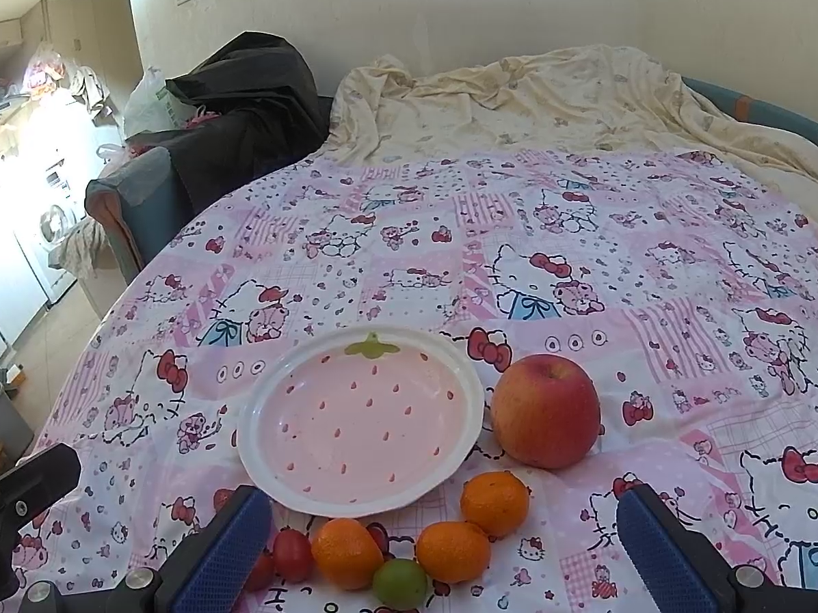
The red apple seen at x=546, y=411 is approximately 3.1 in in width.
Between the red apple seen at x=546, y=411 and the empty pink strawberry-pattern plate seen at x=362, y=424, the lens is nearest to the red apple.
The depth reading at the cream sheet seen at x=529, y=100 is 45.3 in.
